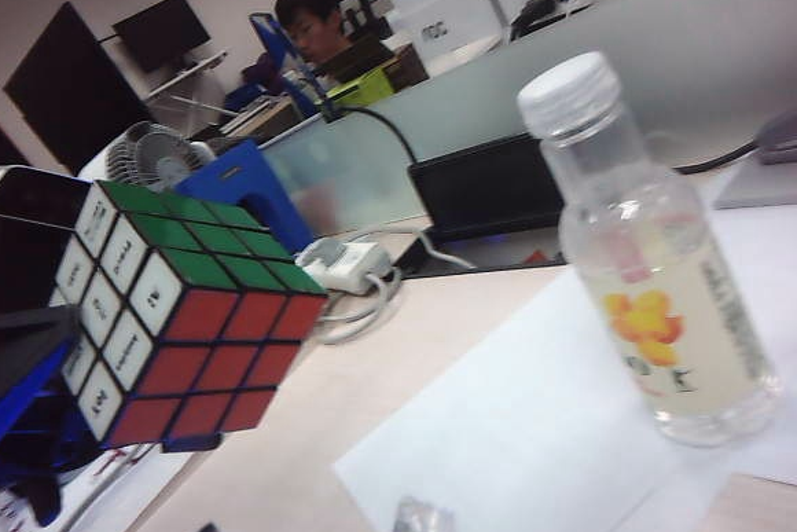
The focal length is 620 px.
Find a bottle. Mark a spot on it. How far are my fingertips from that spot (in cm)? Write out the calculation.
Where the fingertips would meet: at (306, 528), depth: about 9.6 cm
Bottle: at (636, 238), depth: about 27.6 cm
Forward = object depth - fingertip depth = 27.6 - 9.6 = 18.0 cm
Right of the fingertips: about 12.8 cm
Down from the fingertips: about -5.8 cm
Straight-line distance = sqrt(forward^2 + right^2 + down^2) = sqrt(18.0^2 + 12.8^2 + (-5.8)^2) = 22.8 cm
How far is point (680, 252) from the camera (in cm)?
27.5
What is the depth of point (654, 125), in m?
0.58
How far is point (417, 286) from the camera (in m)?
0.68
